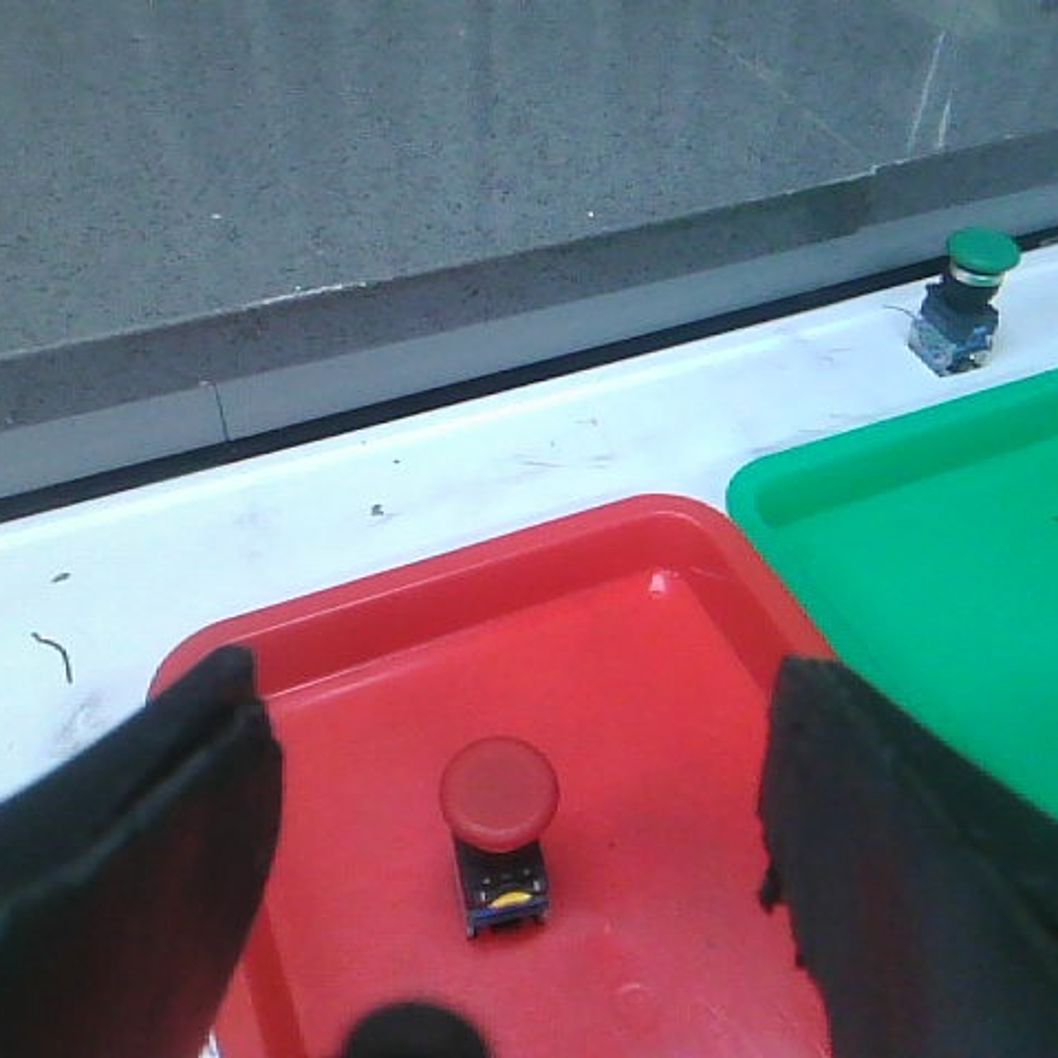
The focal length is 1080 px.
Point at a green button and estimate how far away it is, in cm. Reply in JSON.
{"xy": [981, 252], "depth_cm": 58.5}
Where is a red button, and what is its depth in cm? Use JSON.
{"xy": [497, 783], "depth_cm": 34.5}
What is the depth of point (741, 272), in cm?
63.1
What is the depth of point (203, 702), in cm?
9.5
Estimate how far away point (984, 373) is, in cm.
62.9
